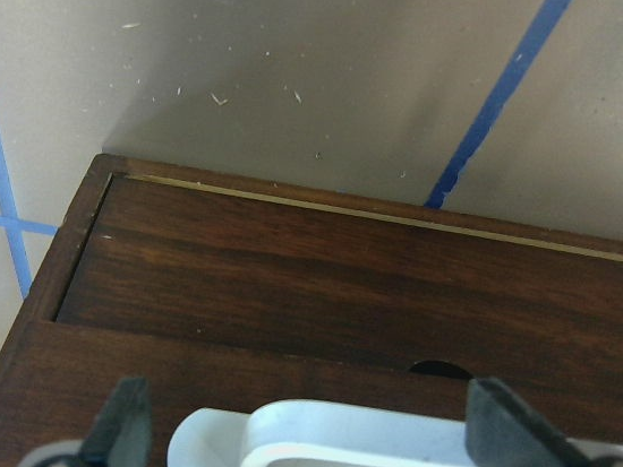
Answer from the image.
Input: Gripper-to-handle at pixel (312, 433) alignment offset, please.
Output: Right: 0.001 m; down: 0.009 m.
